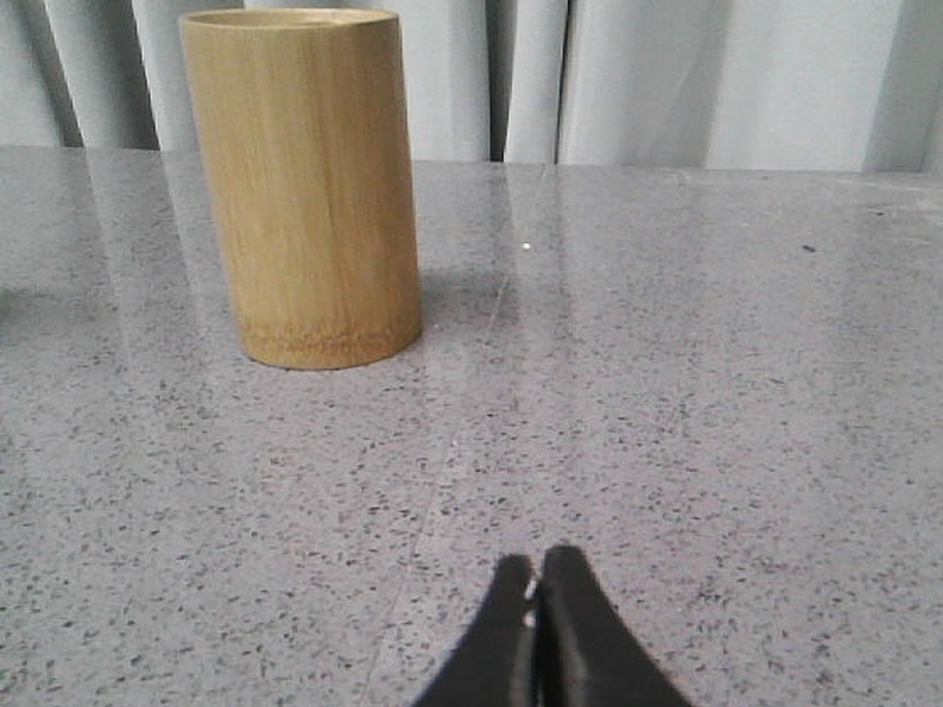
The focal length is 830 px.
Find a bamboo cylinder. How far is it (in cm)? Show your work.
Location: (303, 188)
Endpoints: (209, 194), (411, 177)
Size in the image = √((411 − 209)² + (194 − 177)²) = 203 px
Real size ≈ 7.5 cm
Depth = focal length × real size ÷ size in the image = 830 × 7.5 ÷ 203 = 30.7 cm
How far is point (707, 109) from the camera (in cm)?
65.9
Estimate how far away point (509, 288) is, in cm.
41.5
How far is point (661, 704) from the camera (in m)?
0.076
